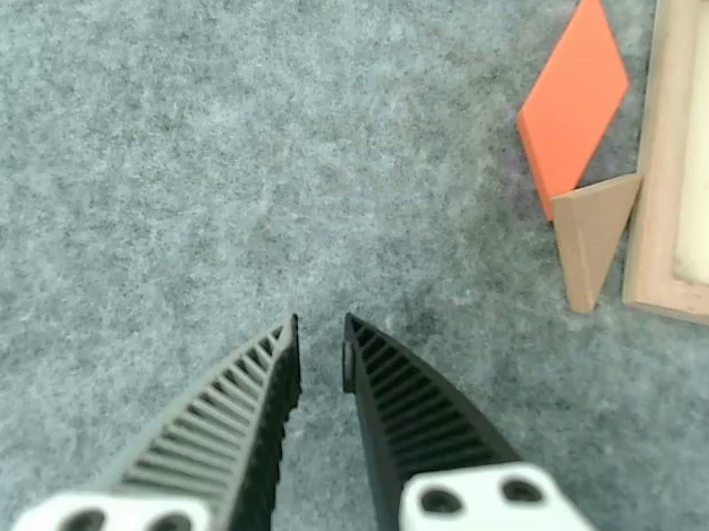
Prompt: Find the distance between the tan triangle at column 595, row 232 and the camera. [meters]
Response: 0.155 meters

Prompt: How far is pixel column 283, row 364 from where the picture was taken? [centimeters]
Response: 11.5 centimeters

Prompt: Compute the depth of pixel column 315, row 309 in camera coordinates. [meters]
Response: 0.166 meters

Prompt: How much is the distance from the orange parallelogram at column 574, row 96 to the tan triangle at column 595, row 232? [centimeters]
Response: 4.7 centimeters

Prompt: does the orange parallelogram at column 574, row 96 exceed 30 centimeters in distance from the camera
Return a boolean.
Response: false

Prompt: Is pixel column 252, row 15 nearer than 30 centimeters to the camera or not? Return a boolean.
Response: true

